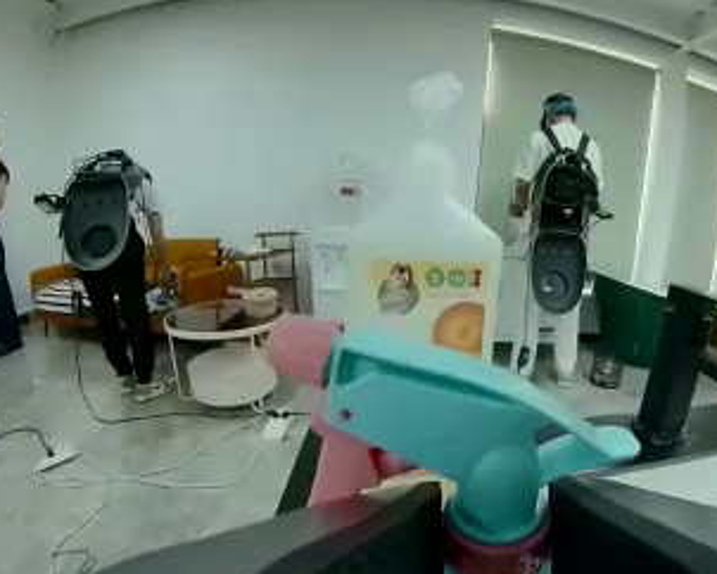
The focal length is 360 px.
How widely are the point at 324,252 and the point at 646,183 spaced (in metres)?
2.642

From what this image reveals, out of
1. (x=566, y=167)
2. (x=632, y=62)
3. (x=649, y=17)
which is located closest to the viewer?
(x=566, y=167)

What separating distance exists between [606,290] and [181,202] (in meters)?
3.277

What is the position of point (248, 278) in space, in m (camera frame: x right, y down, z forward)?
(-0.752, -0.059, 2.552)

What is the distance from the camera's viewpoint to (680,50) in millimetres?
1874

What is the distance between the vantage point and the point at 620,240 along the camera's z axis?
2.433 metres

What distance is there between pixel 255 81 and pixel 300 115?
0.446m

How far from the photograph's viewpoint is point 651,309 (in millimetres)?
1806

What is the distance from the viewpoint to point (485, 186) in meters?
2.533

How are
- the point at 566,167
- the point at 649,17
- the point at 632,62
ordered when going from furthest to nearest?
the point at 632,62, the point at 649,17, the point at 566,167

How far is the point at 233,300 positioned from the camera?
218.7 cm

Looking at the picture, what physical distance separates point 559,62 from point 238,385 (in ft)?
10.117

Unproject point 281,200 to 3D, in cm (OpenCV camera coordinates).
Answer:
(-58.1, -63.5, 275.1)

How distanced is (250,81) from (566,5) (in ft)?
7.656

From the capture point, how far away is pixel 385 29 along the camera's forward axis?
238.2cm

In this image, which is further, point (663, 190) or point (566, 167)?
point (663, 190)

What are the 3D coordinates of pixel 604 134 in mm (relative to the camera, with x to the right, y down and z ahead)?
(1854, -1296, 2287)

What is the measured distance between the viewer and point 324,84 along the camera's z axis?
2.533m

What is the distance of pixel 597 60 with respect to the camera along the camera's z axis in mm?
2176

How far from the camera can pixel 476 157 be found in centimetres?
247.9

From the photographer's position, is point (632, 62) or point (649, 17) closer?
point (649, 17)

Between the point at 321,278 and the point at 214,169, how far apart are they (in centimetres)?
122.7
